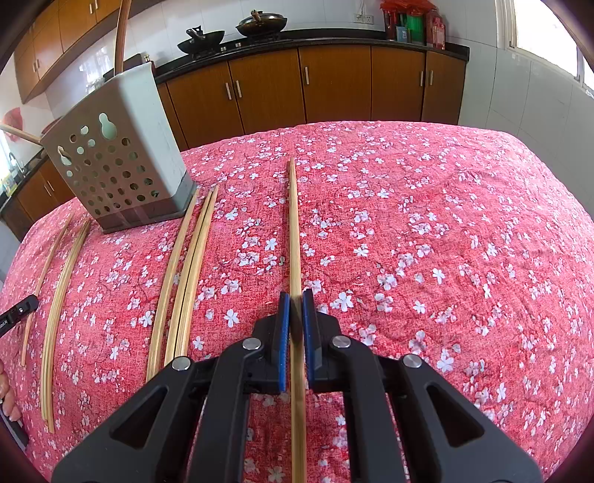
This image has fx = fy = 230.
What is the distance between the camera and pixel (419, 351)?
around 10.0 cm

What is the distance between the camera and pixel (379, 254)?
around 14.7 cm

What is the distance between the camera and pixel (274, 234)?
around 17.0 cm

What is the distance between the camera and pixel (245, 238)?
around 17.0 cm

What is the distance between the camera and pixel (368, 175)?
around 20.9 cm

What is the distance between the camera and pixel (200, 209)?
around 20.1 cm

